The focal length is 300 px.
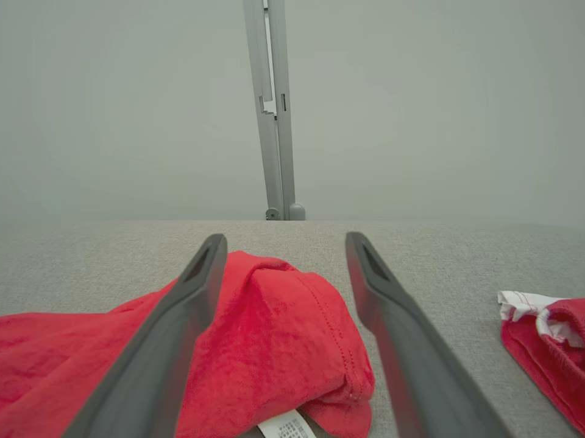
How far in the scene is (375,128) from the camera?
2.120 ft

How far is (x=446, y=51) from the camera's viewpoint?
0.56 meters

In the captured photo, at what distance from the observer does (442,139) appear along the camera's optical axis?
25.10 inches

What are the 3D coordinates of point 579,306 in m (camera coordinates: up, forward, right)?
(-0.063, 0.223, 0.207)

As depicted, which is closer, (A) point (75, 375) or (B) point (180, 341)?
(B) point (180, 341)

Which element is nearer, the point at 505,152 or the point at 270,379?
the point at 270,379

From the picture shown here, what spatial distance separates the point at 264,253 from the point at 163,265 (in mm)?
122

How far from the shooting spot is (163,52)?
0.61 metres

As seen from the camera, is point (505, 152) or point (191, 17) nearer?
point (191, 17)

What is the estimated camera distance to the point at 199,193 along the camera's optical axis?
766mm

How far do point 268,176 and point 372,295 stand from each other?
2.153 ft

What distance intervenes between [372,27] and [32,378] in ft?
2.23

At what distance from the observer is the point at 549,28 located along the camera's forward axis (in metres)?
0.52

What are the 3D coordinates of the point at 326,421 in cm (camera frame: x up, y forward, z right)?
(-12.3, 18.3, 2.1)

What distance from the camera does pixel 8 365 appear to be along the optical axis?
0.651ft

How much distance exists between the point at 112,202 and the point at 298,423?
82.9cm

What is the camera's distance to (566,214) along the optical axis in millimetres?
673

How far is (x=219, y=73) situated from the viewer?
0.62 m

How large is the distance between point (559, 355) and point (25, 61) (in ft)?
3.40

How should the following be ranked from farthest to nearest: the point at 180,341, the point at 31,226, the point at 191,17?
the point at 191,17
the point at 31,226
the point at 180,341

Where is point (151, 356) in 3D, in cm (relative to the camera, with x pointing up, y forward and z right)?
(-2.9, 6.3, -3.0)

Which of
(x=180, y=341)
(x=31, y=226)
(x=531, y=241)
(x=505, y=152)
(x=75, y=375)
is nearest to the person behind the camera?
(x=180, y=341)

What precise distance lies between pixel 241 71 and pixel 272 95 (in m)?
0.08
